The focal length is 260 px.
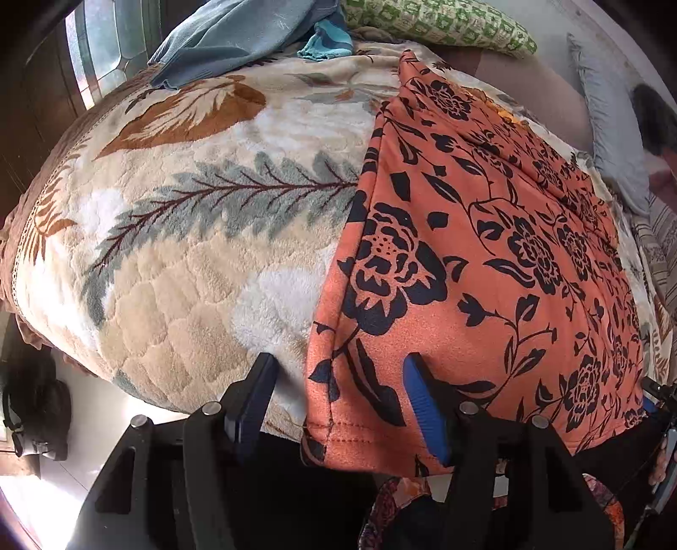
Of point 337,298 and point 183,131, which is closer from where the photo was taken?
point 337,298

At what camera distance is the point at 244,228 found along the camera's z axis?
13.0cm

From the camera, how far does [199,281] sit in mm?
116

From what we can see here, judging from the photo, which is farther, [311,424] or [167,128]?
[167,128]

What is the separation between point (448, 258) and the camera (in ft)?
0.453

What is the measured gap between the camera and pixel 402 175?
0.156 meters

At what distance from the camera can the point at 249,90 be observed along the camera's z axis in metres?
0.173

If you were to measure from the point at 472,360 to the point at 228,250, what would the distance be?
0.462 ft

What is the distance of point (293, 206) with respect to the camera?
0.458 ft

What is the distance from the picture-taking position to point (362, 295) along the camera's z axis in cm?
12.1

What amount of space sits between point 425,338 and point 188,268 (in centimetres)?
12.5

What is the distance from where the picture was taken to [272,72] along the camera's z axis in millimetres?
198

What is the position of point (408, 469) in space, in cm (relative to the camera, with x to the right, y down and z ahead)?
(3.2, 8.0, 9.3)

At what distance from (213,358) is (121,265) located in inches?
3.21

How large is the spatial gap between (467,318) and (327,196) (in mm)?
106

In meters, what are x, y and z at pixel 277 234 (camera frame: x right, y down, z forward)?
(-0.032, -0.030, 0.131)

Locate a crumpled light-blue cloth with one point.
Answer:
[237,38]

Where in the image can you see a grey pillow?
(609, 140)

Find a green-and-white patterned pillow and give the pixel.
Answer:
[440,25]
